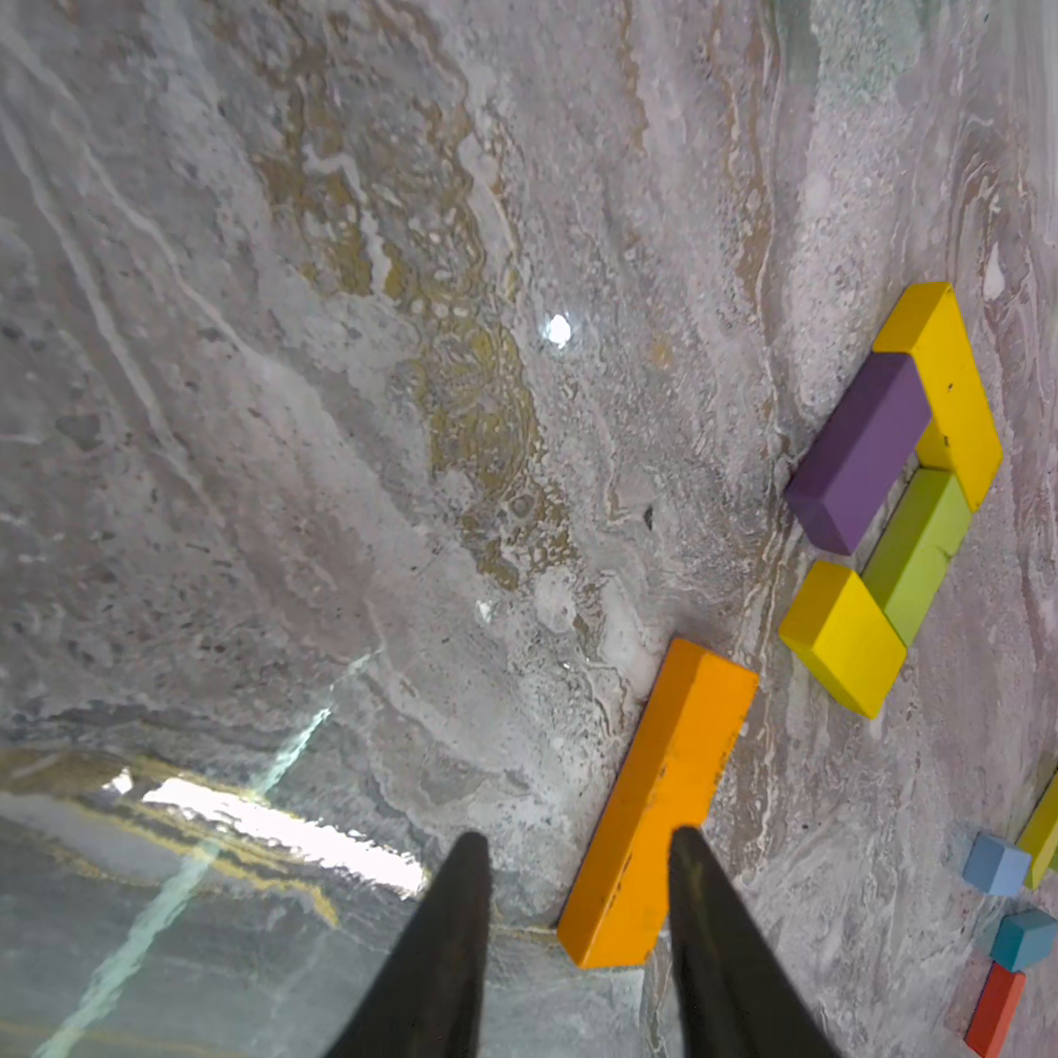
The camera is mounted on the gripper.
the long yellow block at <946, 383> z-depth - 21.3 centimetres
farther item, the purple block at <860, 452> vs the teal block at <1024, 938> - the teal block
the light blue block at <994, 863> or the red block at <994, 1007> in front - the light blue block
